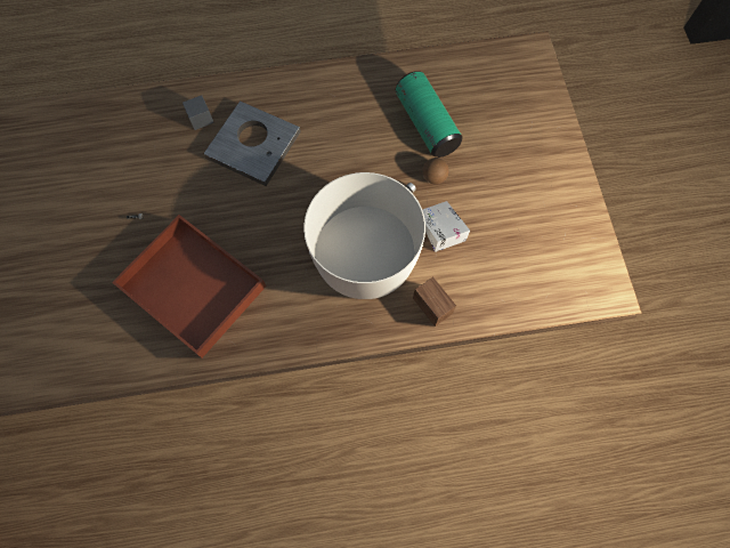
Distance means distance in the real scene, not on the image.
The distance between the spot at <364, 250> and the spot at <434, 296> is 131 mm.
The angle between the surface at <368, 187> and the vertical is 4 degrees.
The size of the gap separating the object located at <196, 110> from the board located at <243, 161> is 23 mm.
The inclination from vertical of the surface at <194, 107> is 90 degrees.
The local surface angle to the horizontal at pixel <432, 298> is 1 degree.
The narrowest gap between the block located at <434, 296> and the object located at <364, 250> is 21 mm.
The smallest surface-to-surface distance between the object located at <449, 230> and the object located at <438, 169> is 28 mm.
